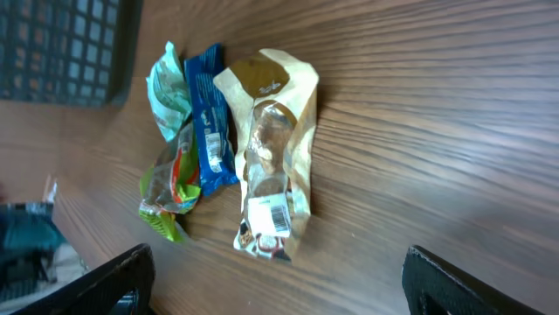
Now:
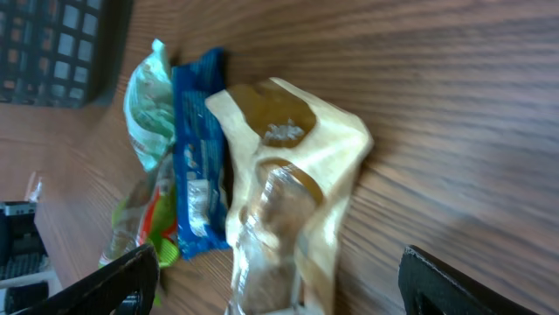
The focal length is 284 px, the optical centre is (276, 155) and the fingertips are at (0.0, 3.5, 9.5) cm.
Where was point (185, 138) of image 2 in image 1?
[200, 107]
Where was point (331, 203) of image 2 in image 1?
[302, 126]
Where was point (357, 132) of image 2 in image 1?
[311, 75]
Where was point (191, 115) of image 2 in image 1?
[203, 90]
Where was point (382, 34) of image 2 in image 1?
[327, 21]
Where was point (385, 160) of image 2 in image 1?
[333, 98]
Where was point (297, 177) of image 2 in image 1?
[279, 109]
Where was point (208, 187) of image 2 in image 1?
[220, 137]
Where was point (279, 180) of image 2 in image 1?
[268, 113]
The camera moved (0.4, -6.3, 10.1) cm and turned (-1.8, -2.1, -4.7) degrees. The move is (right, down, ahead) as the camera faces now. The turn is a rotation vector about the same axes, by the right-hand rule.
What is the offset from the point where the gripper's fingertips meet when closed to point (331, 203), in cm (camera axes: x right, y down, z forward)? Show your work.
In image 1: (302, 126)
Lens distortion: small
With the camera's turn undone = (302, 126) rotated by (1.8, 2.1, 4.7) degrees = (315, 119)
Disparity in y = 119 - 203 = -84 px
Pixels from centre = 119 - 155 = -36 px
Depth = (focal length × move down - pixels from centre × move ahead) / disparity = (284 × (-6.3) - (-36) × 10.1) / (-84) = (-1789.2 - (-363.6)) / (-84) = -1425.6 / (-84) = 17.0 cm
Right of the camera = (x - centre x) × depth / focal length = (331 - 276) × 17.0 / 284 = 3.3 cm
Down from the camera = (y - centre y) × depth / focal length = (203 - 155) × 17.0 / 284 = 2.9 cm
From the fingertips = (right, down, depth) - fingertips = (3.3, 2.9, 17.0) - (0.0, 3.5, 9.5) = (3.3, -0.6, 7.5) cm
Between the fingers? no
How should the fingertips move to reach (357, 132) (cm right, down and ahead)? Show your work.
In image 1: (311, 75)
Lens distortion: small
With the camera's turn undone = (311, 75) rotated by (1.8, 2.1, 4.7) degrees = (329, 68)
Disparity in y = 68 - 132 = -64 px
Pixels from centre = 68 - 155 = -87 px
Depth = (focal length × move down - pixels from centre × move ahead) / disparity = (284 × (-6.3) - (-87) × 10.1) / (-64) = (-1789.2 - (-878.7)) / (-64) = -910.5 / (-64) = 14.2 cm
Right of the camera = (x - centre x) × depth / focal length = (357 - 276) × 14.2 / 284 = 4.0 cm
Down from the camera = (y - centre y) × depth / focal length = (132 - 155) × 14.2 / 284 = -1.1 cm
From the fingertips = (right, down, depth) - fingertips = (4.0, -1.1, 14.2) - (0.0, 3.5, 9.5) = (4.0, -4.6, 4.7) cm
Between the fingers? no
